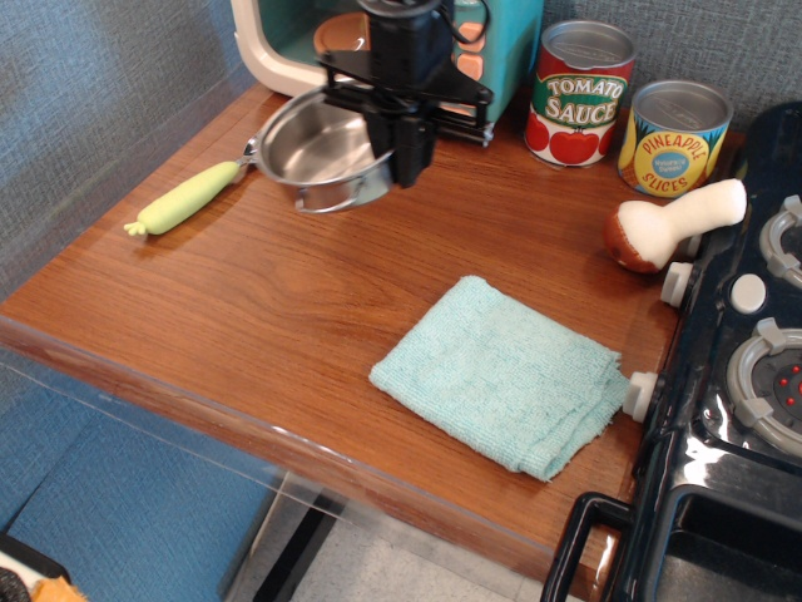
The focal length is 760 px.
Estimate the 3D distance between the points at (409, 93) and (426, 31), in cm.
3.2
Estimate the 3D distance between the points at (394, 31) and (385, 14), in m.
0.02
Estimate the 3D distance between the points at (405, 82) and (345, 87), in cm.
5.2
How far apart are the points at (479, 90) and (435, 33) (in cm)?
3.7
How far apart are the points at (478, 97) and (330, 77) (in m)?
0.09
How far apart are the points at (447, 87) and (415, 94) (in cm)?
1.7
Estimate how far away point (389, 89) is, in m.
0.40
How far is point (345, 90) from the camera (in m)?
0.43
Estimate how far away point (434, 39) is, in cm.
39.1
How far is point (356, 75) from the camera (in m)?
0.41
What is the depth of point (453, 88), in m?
0.39
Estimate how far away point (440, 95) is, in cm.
38.9
